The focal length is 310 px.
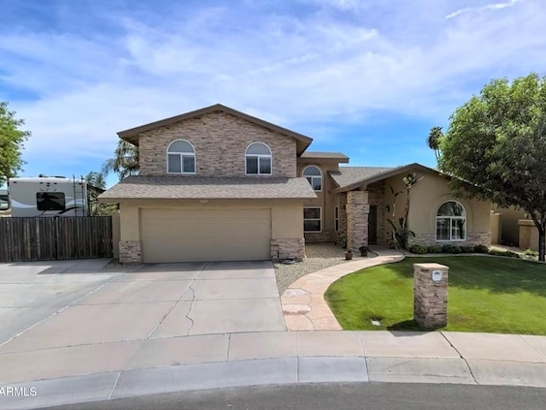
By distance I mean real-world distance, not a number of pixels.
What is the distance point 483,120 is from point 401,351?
12525mm

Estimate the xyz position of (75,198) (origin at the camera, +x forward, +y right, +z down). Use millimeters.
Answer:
(15916, -9945, -343)

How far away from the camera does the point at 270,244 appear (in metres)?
13.7

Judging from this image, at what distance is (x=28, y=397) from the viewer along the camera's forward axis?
4204mm

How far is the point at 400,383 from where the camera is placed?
441cm

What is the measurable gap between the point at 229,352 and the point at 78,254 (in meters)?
11.9

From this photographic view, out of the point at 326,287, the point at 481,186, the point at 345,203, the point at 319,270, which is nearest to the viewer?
the point at 326,287

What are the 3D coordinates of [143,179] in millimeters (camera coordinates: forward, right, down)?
(14069, -5785, -1128)

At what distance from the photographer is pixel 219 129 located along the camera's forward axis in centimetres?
1497

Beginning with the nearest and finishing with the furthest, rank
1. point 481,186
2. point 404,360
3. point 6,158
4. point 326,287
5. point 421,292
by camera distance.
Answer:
point 404,360
point 421,292
point 326,287
point 481,186
point 6,158

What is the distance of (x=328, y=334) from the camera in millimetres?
5844

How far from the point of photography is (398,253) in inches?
584

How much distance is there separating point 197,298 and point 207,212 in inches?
224

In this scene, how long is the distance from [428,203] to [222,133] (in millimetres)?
10773

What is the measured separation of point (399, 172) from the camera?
15.2 metres

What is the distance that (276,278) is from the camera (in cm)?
1037

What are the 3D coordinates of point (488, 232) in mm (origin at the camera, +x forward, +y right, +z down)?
(15890, 11090, 1395)

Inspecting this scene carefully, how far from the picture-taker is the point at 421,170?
15262mm

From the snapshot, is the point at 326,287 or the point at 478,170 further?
the point at 478,170

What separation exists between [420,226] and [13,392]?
51.4ft

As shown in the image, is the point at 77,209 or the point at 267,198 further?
the point at 77,209

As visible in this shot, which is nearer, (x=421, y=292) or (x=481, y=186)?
(x=421, y=292)

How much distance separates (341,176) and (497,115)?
864 centimetres
